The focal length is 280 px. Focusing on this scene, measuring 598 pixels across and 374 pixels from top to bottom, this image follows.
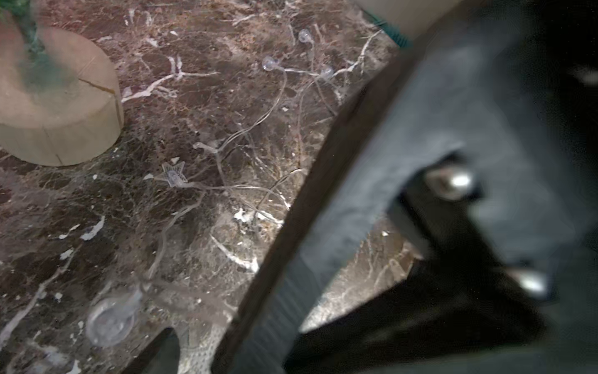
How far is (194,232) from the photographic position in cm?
24.5

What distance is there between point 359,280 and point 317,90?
0.241 metres

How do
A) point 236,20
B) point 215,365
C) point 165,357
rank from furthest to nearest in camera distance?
point 236,20 > point 165,357 > point 215,365

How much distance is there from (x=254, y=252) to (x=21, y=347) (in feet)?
0.545

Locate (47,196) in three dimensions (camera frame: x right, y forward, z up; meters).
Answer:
(-0.197, 0.210, -0.007)

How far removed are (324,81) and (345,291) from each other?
27.1 cm

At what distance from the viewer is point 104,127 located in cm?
22.1

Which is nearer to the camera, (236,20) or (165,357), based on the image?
(165,357)

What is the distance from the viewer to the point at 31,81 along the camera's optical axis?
18.8cm

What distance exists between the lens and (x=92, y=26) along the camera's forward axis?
0.941 ft

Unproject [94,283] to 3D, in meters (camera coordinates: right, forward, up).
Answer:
(-0.151, 0.201, -0.067)

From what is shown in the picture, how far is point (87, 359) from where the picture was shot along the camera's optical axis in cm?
18.3

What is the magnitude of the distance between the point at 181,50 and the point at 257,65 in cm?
9.4

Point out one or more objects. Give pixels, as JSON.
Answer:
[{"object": "string light", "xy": [176, 175]}]

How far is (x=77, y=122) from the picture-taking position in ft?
0.643

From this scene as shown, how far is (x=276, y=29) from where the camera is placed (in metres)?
0.410

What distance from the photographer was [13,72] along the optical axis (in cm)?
18.6

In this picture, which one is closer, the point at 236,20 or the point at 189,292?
the point at 189,292
